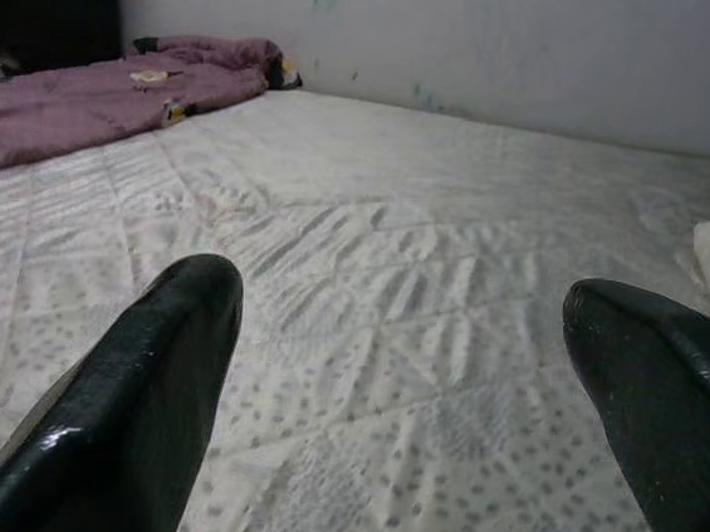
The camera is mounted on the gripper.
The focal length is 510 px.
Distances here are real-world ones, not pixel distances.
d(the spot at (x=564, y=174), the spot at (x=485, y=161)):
6 inches
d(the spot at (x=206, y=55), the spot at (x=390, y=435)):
55 inches
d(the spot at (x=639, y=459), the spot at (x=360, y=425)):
12 inches
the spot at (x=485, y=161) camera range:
39 inches
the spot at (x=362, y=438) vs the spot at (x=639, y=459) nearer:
the spot at (x=639, y=459)
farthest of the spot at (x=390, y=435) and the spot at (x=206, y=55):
the spot at (x=206, y=55)
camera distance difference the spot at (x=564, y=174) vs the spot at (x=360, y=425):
25 inches
